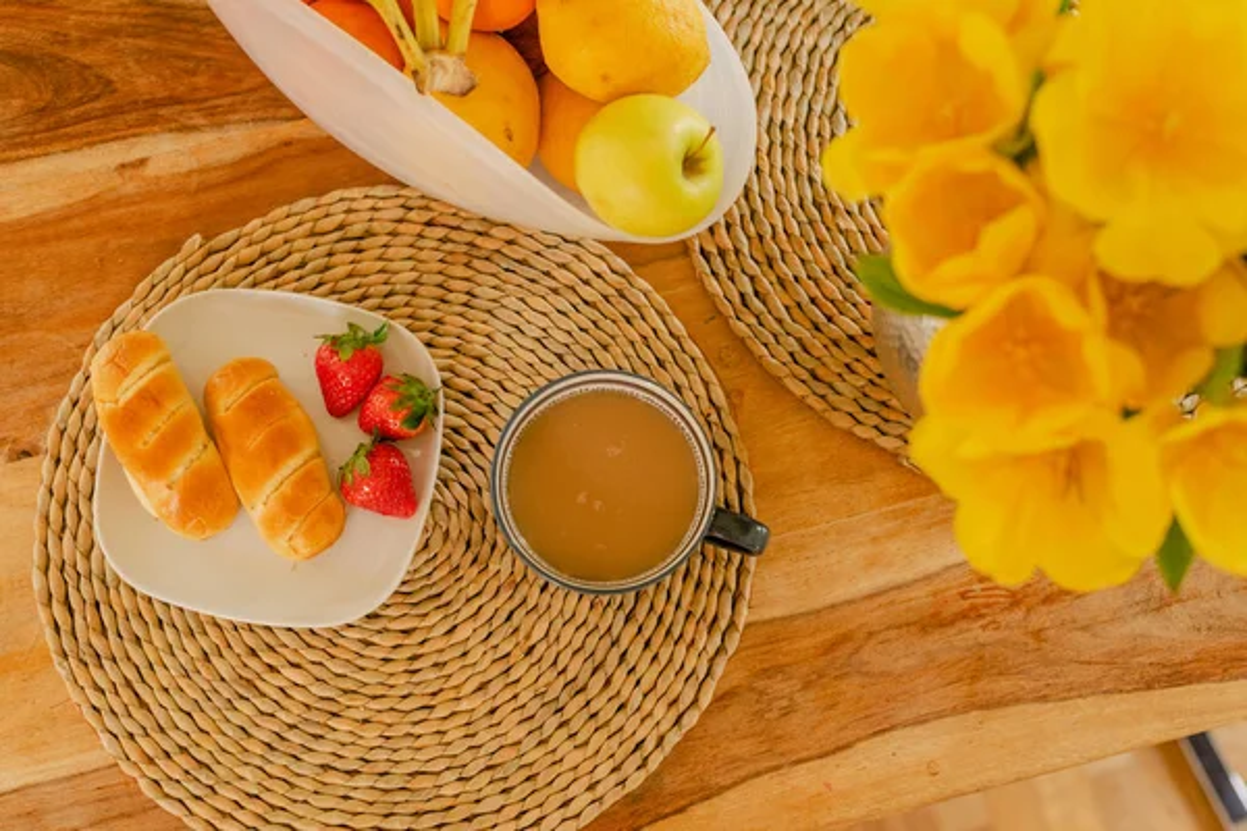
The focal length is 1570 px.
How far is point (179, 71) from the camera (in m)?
0.801
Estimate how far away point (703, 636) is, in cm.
75.2
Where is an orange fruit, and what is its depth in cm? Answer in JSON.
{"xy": [499, 98], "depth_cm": 69.9}
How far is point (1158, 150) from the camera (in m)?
0.502
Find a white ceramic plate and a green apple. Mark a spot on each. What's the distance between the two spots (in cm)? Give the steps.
White ceramic plate: pixel (240, 547), depth ≈ 75.1 cm
Green apple: pixel (649, 165), depth ≈ 68.2 cm
Offset in the image plane ≈ 25.9 cm
Depth offset = 75.1 − 68.2 = 6.9 cm
Distance = √(offset in the image plane² + depth offset²) = √(25.9² + 6.9²) = 26.8 cm
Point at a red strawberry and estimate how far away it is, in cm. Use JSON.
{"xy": [348, 366], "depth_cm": 74.6}
